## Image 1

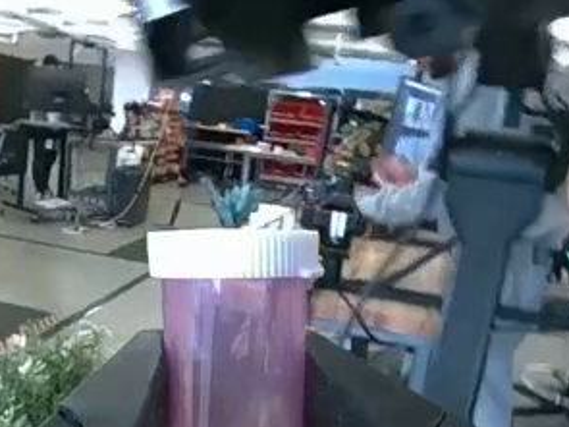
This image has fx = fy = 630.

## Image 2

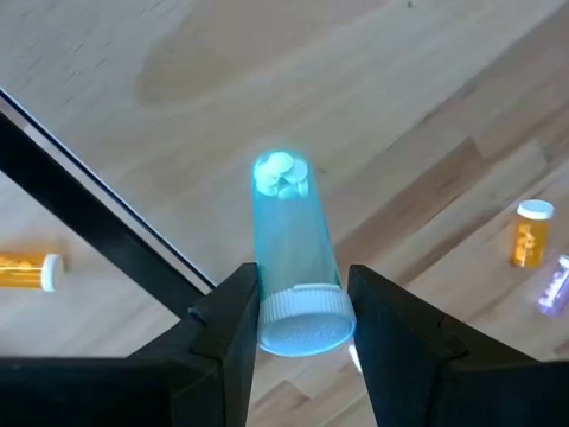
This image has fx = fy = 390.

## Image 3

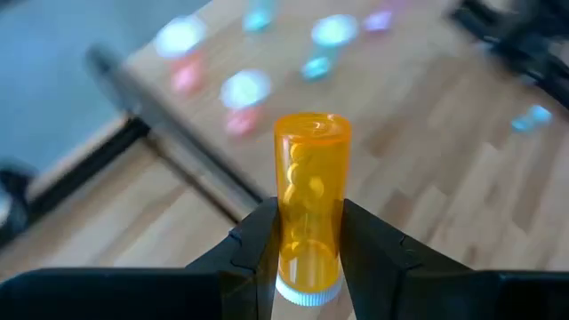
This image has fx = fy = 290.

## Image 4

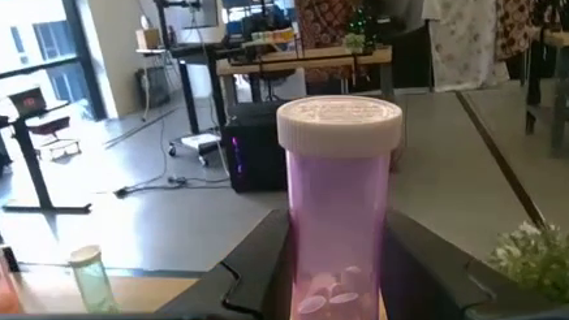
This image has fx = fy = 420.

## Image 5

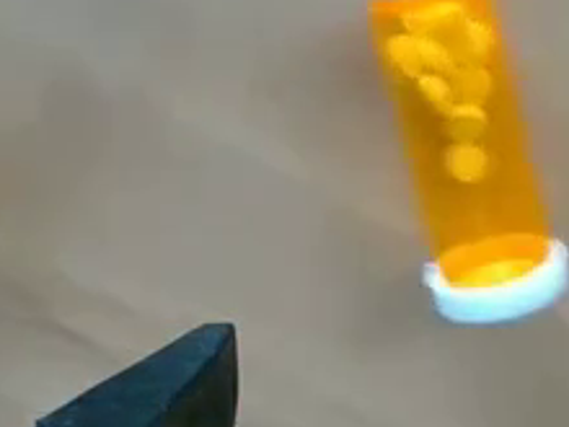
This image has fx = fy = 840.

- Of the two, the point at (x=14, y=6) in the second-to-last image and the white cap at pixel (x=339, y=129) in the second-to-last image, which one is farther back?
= point at (x=14, y=6) in the second-to-last image
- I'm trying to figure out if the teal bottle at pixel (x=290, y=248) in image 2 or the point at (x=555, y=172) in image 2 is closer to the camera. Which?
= teal bottle at pixel (x=290, y=248) in image 2
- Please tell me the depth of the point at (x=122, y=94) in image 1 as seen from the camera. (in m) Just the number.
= 5.79
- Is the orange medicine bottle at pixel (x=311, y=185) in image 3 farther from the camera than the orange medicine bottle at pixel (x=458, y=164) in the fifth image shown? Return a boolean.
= False
